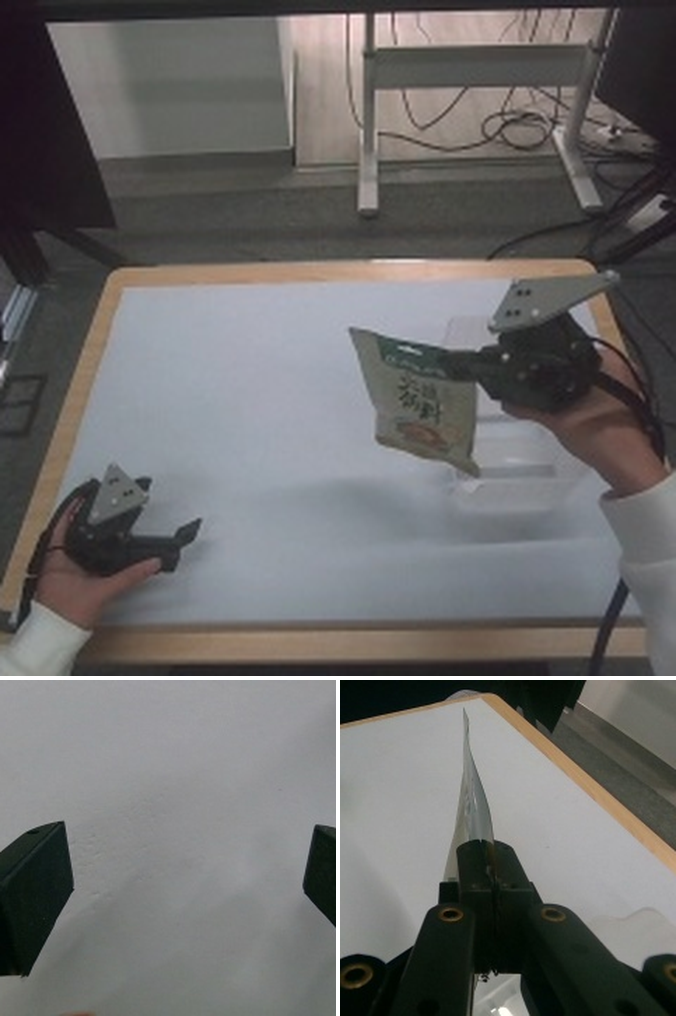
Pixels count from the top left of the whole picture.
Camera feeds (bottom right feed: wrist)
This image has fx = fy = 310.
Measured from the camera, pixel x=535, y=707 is 1428 mm away.
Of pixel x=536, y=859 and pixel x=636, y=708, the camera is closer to pixel x=536, y=859.
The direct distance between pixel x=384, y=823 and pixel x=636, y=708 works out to 1617 mm.
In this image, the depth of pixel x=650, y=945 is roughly 308 mm.
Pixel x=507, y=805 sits 454 mm from the camera.
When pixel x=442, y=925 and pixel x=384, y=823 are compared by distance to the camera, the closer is pixel x=442, y=925.
